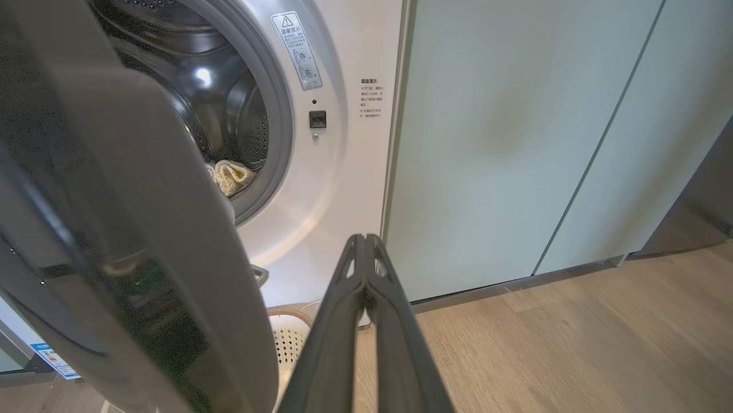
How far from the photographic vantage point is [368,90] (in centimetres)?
33.1

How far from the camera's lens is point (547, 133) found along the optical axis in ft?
1.479

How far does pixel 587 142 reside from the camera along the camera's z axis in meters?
0.492

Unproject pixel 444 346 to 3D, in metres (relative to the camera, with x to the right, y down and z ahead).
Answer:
(0.172, 0.318, 0.611)

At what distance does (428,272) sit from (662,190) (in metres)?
0.632

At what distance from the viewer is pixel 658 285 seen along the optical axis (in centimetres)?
79.4

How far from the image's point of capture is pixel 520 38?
13.67 inches

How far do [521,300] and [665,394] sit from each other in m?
0.320

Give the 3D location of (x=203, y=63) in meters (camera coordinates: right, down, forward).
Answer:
(-0.328, -0.279, 0.558)

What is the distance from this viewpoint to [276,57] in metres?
0.303

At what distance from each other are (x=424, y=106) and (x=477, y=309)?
1.836ft

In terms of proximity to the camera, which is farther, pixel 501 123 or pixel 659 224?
pixel 659 224

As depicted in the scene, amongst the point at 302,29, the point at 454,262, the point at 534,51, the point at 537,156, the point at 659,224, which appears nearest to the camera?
the point at 302,29

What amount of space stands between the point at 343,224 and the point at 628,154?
587mm

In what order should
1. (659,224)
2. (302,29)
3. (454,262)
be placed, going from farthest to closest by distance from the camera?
(659,224) → (454,262) → (302,29)

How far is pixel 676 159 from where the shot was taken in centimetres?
59.5

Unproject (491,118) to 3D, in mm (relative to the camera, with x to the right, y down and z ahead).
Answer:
(181, -120, 402)

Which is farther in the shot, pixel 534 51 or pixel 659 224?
pixel 659 224

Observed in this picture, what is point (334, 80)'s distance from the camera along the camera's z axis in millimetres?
327

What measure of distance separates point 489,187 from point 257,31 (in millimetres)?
407

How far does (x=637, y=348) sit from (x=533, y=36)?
0.752m

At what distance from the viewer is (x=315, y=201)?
0.412m

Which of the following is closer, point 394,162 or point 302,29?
point 302,29
